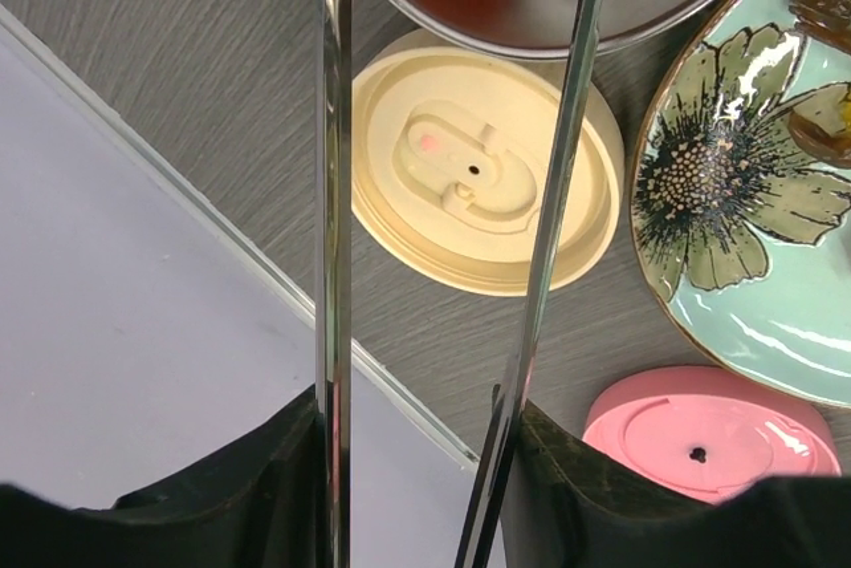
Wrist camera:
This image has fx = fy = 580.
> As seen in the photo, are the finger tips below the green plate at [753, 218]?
Yes.
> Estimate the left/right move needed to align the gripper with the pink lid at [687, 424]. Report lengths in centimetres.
From here, 14.1 centimetres to the right.
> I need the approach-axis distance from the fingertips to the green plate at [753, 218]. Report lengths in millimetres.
Still 81 millimetres.
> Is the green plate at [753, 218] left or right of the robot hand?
Right, I think.
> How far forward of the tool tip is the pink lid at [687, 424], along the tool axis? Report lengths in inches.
2.7 inches from the fingertips.
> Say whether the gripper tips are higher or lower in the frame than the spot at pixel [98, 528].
In the frame, the gripper tips appear higher than the spot at pixel [98, 528].
